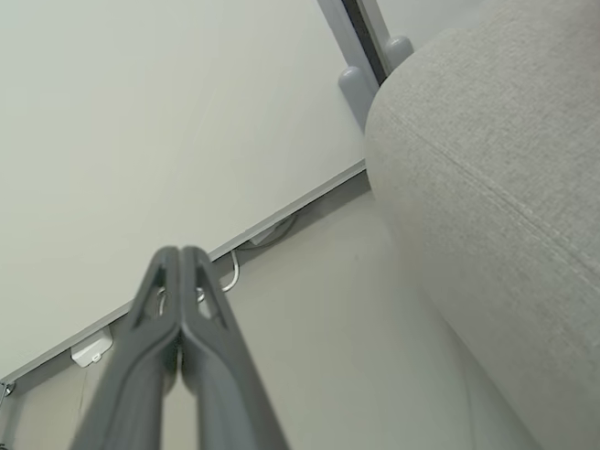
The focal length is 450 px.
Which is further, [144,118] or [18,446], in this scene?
[18,446]

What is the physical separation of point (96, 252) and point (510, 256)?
2.260ft

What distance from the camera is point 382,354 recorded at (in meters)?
0.645

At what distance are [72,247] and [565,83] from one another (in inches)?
28.60

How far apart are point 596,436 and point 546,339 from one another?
0.048 metres

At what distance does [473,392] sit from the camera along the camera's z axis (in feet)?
1.852

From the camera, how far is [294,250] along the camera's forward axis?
0.870m

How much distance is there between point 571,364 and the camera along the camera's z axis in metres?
0.247

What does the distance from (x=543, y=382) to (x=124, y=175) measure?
62.7 centimetres

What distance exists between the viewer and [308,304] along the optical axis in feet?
2.496

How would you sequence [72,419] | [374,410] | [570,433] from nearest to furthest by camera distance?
1. [570,433]
2. [374,410]
3. [72,419]

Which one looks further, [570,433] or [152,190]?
[152,190]

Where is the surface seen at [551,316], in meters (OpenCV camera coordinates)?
(0.122, 0.046, 0.255)

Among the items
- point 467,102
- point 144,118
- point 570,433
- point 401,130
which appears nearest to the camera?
point 570,433

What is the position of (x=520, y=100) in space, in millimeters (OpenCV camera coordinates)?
(132, -77, 316)

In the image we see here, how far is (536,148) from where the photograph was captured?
0.287 metres

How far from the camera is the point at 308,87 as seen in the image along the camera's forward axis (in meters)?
0.738

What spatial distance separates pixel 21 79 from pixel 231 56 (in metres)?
0.316

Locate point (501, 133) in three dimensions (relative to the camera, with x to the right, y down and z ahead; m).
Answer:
(0.119, -0.055, 0.310)

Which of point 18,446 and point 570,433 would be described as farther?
point 18,446

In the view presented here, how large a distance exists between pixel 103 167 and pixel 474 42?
0.546m

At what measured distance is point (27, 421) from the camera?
33.11 inches

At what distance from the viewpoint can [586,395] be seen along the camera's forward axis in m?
0.241
